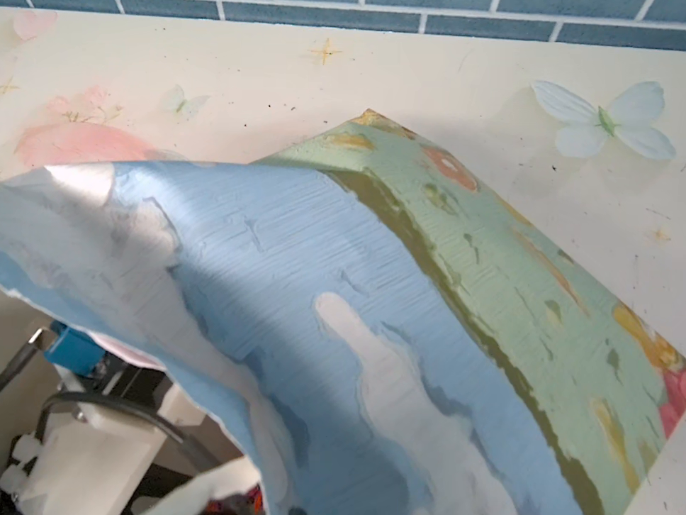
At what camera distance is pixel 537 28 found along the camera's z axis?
0.49 m

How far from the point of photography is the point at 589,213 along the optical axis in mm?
392

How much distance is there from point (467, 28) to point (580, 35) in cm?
10.1

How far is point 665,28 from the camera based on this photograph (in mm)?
475

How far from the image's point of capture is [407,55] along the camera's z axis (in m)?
0.46

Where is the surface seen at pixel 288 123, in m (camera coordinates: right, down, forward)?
(-0.050, -0.110, 0.423)

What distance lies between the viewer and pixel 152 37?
470 mm

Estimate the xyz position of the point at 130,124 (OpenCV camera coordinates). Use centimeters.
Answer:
(-19.7, -11.4, 41.8)

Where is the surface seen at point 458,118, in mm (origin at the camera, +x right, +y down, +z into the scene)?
(94, -110, 428)

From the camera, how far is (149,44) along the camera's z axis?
1.526 ft

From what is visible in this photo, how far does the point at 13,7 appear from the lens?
0.49 metres

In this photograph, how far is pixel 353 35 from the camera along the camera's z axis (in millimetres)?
472

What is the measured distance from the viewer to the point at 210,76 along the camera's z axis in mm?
446
